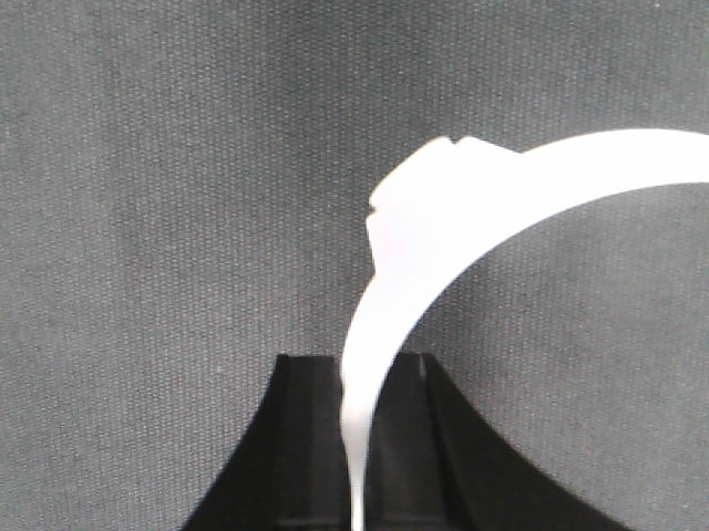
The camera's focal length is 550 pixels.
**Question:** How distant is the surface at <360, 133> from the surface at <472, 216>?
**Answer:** 8.1 cm

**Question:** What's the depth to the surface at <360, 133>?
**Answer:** 17.7 cm

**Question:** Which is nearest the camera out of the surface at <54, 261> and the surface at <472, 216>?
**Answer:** The surface at <472, 216>

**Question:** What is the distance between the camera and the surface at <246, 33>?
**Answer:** 17.2 cm

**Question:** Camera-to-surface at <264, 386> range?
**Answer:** 19.5 cm

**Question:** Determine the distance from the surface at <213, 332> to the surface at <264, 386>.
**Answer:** 2.6 cm

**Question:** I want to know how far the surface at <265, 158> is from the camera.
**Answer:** 17.9 cm

